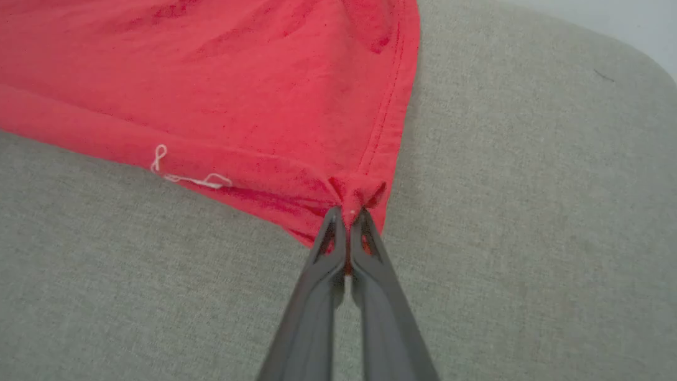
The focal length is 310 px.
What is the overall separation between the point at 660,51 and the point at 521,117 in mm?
356

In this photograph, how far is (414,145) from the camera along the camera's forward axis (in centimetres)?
20.4

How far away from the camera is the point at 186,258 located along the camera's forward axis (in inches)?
6.80

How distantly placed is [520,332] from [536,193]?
0.089m

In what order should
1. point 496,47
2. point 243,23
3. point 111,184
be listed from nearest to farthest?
point 111,184
point 243,23
point 496,47

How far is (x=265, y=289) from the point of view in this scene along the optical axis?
0.557ft

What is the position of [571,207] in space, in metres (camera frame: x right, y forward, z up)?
(0.157, 0.200, -0.012)

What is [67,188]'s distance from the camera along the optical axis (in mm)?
183

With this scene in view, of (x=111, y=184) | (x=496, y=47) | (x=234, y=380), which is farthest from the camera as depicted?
(x=496, y=47)

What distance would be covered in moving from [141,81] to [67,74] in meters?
0.047

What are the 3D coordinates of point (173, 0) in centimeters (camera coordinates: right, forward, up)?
(-12.0, 21.7, 13.8)

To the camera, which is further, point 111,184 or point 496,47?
point 496,47

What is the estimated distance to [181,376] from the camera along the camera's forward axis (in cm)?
15.8

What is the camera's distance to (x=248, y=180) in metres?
0.152

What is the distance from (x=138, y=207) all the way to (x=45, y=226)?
0.054 meters

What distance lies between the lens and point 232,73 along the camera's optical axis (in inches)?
7.91

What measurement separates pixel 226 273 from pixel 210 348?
37 mm

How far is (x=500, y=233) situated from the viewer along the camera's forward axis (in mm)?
188

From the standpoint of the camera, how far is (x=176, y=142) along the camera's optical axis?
0.533ft

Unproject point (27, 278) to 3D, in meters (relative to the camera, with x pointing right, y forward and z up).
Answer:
(-0.171, 0.168, -0.049)

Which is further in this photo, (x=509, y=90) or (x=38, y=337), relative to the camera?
(x=509, y=90)

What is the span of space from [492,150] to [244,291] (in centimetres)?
18.3
